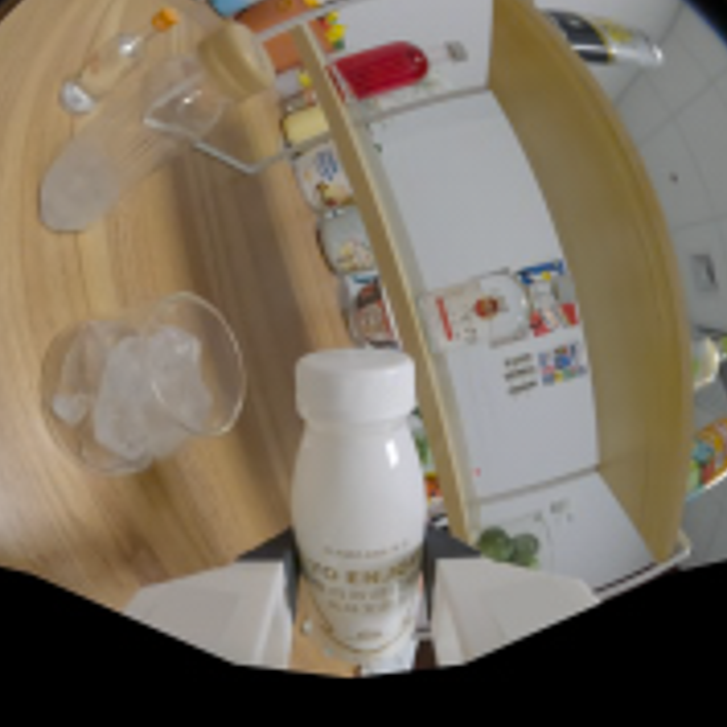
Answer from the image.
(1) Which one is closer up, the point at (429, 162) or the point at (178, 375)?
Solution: point at (178, 375)
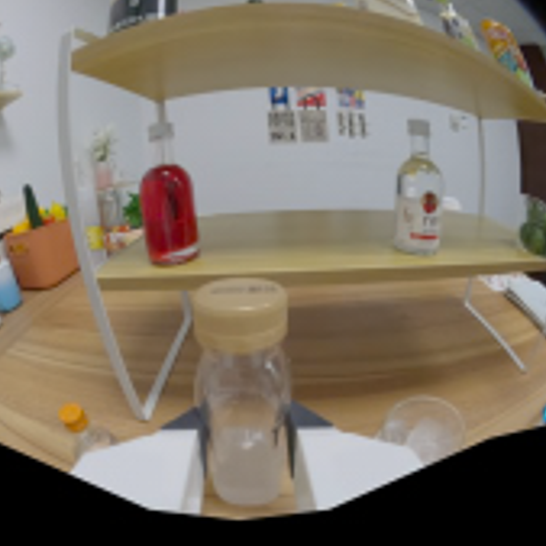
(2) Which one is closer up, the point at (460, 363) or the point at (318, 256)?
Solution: point at (318, 256)
